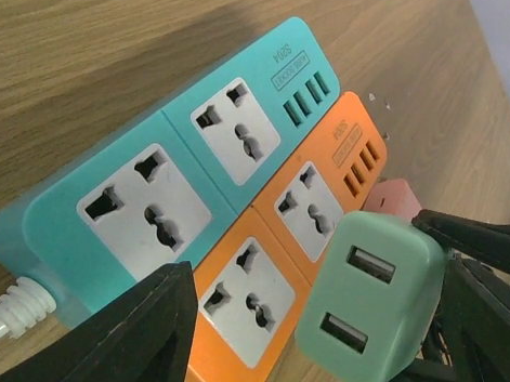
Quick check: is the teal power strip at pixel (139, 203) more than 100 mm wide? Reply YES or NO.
NO
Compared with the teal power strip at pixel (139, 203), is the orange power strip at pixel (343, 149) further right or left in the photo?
right
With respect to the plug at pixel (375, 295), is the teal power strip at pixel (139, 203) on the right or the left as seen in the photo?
left
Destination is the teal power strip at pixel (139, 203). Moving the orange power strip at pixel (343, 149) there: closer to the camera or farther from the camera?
closer
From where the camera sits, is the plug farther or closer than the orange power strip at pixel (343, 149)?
closer
